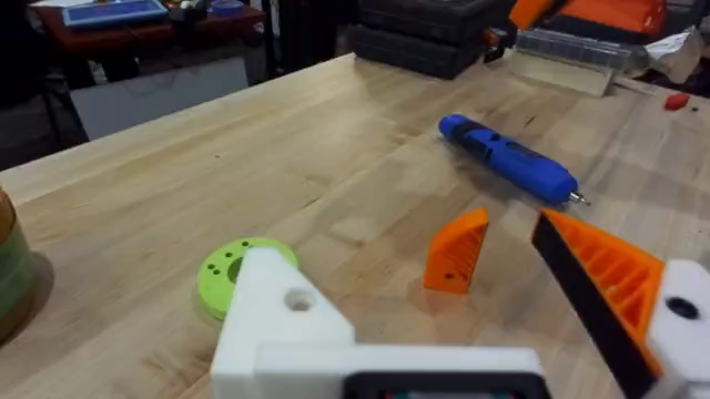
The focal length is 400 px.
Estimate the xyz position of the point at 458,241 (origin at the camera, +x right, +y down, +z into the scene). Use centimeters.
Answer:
(8.7, 3.1, 32.8)

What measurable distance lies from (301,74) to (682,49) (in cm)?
139.2

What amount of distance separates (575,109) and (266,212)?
1.855ft

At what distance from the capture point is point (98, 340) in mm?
319

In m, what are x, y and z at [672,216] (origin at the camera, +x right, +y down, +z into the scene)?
(0.373, 0.015, 0.469)

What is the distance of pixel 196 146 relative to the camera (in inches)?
21.97

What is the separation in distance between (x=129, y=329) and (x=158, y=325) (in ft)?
0.07

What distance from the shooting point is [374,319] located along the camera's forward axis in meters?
0.34

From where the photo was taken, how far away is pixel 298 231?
429 mm

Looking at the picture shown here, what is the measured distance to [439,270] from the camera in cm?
35.3

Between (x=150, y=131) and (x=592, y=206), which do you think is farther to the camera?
(x=150, y=131)

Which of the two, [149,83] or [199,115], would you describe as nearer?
[199,115]

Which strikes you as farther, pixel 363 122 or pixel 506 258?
pixel 363 122

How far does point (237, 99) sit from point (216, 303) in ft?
1.47

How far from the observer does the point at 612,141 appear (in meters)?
0.61

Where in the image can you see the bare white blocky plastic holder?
(291, 321)

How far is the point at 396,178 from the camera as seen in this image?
1.681ft

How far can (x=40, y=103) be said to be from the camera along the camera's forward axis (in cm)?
235.6
